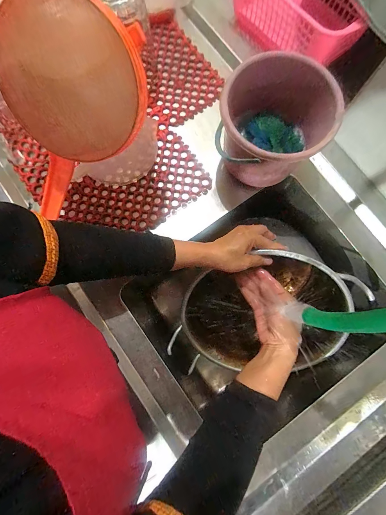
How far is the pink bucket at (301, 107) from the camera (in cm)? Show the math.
Edge pixels: (272, 51), (272, 186)
Actual size ≈ 22.5 cm
Size in the image = 186 - 51 = 135 px
Focal length ≈ 250 px
Depth = focal length · actual size / size in the image = 250 · 22.5 / 135 = 41.7 cm
